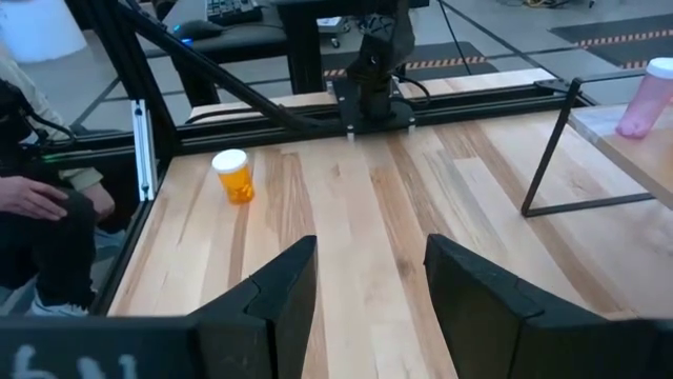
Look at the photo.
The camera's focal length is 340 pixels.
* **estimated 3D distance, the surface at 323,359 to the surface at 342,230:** 16 cm.
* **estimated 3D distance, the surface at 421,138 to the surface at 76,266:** 103 cm.
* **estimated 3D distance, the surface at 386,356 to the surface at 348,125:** 37 cm.
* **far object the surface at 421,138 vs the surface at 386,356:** The surface at 421,138.
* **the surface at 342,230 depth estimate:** 43 cm.
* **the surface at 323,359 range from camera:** 32 cm.
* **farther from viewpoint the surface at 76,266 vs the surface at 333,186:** The surface at 76,266.
